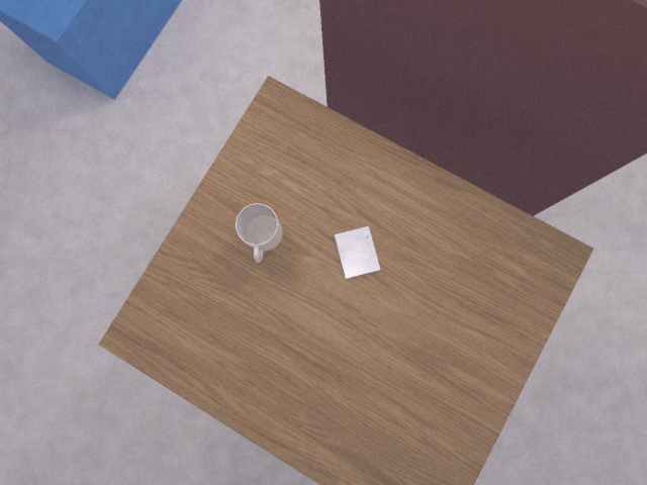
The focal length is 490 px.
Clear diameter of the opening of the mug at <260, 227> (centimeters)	8.2
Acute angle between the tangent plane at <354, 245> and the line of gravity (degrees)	90
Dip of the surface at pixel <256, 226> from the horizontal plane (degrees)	1
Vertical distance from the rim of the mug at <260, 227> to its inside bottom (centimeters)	9.4
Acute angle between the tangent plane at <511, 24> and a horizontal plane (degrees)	90
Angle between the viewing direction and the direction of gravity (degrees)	9
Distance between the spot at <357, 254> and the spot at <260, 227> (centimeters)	22.0
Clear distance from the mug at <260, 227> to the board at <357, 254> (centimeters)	11.3
